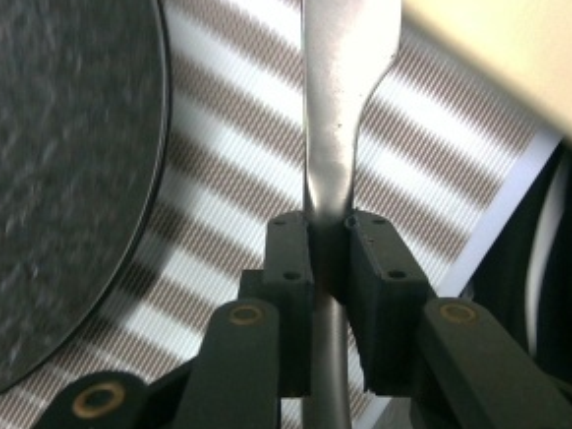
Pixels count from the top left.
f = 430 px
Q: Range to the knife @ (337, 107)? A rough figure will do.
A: It's roughly 10 cm from the lens.
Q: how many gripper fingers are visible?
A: two gripper fingers
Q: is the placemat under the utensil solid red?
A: No, it's striped in brown and white.
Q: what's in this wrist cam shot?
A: A dark gripper is closed around a silver metal utensil over a striped mat, with a dark round plate-like object on the left and a pale yellowish surface at the top right.
